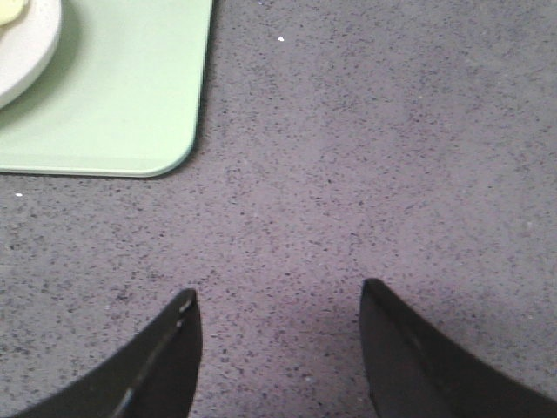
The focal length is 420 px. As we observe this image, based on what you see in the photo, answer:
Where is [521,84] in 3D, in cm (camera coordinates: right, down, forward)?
(18.9, -9.1, 33.9)

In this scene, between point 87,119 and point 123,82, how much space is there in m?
0.042

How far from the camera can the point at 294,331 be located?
250 millimetres

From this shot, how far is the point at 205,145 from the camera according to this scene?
31.3 cm

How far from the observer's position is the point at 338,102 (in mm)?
332

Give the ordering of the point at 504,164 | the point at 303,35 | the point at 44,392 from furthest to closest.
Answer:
the point at 303,35 → the point at 504,164 → the point at 44,392

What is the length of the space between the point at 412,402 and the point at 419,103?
0.942 ft

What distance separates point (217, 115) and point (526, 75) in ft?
0.814

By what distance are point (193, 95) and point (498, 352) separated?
0.263 metres

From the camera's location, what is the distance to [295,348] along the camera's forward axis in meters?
0.246

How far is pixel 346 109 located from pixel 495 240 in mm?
140

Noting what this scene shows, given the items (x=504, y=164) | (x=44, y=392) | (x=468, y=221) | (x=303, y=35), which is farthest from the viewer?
(x=303, y=35)

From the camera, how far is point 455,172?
30.0cm

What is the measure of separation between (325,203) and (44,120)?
8.62 inches

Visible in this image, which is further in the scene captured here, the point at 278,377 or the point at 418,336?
the point at 278,377

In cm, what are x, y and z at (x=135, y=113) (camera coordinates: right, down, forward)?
(-11.1, -6.5, 32.5)

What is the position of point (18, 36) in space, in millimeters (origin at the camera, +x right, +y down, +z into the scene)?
(-222, -138, 363)

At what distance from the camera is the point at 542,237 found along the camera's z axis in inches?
10.91

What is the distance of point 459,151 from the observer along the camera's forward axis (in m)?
0.309

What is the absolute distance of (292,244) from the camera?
276 mm

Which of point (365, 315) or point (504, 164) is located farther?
point (504, 164)

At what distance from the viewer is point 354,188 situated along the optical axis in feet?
0.969
